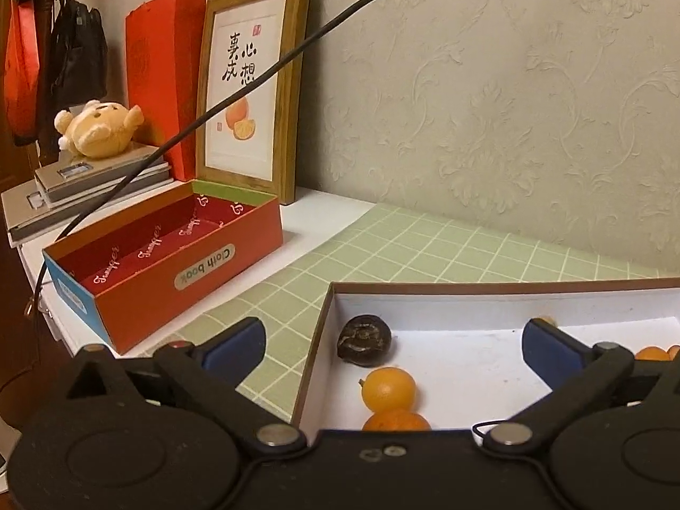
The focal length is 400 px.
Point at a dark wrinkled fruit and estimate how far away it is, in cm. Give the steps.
Pixel: (364, 339)
Opposite edges: (339, 333), (390, 347)
Apparent size = √((390 − 339)² + (347 − 333)²) = 53 px
Real size ≈ 3.8 cm
Depth = focal length × real size / apparent size = 400 × 3.8 / 53 = 28.7 cm
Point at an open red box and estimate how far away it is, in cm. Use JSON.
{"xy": [167, 261], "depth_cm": 29.7}
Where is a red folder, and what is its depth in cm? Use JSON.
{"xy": [164, 80], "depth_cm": 60.7}
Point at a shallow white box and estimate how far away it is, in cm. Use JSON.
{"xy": [491, 292], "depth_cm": 29.8}
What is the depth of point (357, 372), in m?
0.269
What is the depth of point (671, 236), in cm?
39.2
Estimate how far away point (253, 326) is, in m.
0.125
